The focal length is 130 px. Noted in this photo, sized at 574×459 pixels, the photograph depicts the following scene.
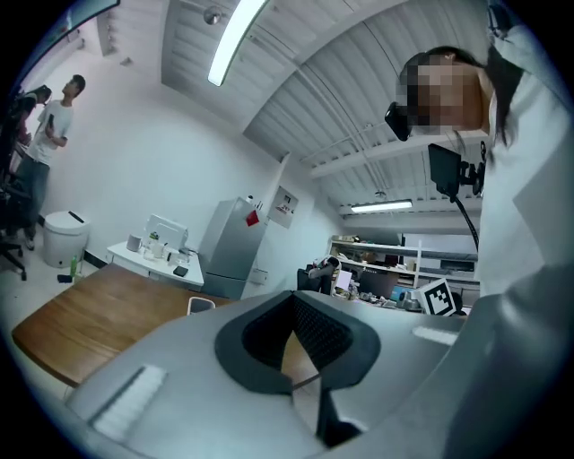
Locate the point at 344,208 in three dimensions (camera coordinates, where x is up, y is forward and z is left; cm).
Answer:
(55.0, 371.8, -163.6)

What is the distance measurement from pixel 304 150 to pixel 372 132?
1193 millimetres

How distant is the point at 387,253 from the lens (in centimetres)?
270.3

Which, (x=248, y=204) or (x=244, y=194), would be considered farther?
(x=244, y=194)

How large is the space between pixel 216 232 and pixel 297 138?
194.8 cm

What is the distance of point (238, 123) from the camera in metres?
1.906

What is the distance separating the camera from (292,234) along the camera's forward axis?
2394 millimetres

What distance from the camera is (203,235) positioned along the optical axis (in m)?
1.637

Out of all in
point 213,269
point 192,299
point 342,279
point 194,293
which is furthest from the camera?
point 342,279

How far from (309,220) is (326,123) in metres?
1.886

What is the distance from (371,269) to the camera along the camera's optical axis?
95.37 inches

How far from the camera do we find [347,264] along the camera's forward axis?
311.9 centimetres

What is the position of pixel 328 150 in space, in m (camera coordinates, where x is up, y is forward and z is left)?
(1.320, 2.073, -0.690)

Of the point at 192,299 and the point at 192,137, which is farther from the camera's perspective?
the point at 192,137

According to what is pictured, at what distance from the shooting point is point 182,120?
1364 mm

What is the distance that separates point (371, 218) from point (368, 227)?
280 millimetres

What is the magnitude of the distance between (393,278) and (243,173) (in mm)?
2891

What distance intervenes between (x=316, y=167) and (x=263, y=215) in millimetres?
1674

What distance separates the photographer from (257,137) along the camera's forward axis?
215.9cm

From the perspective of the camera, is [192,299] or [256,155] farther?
[256,155]

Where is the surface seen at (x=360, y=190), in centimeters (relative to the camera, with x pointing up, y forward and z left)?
(83.6, 279.1, -162.3)

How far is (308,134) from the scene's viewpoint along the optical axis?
1866mm

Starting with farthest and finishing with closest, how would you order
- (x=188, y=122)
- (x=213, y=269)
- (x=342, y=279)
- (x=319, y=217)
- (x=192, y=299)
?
(x=319, y=217) > (x=342, y=279) > (x=188, y=122) > (x=213, y=269) > (x=192, y=299)
